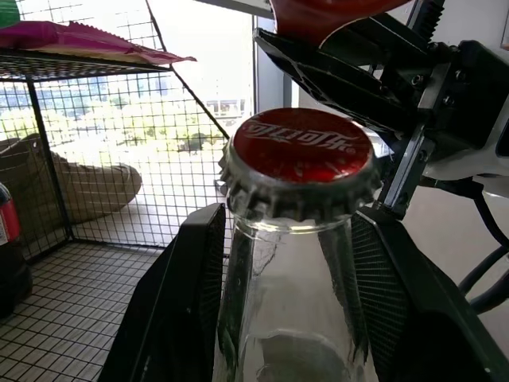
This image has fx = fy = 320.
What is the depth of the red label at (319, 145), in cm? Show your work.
True span ≈ 3.3 cm
Opposite edges: (233, 145), (371, 145)
Span in the image = 371 − 233 = 138 px
Distance from the camera = focal length × true span ÷ span in the image = 320 × 3.3 ÷ 138 = 7.7 cm
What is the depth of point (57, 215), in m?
0.40
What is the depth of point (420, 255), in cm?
6.9
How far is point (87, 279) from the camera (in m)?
0.32
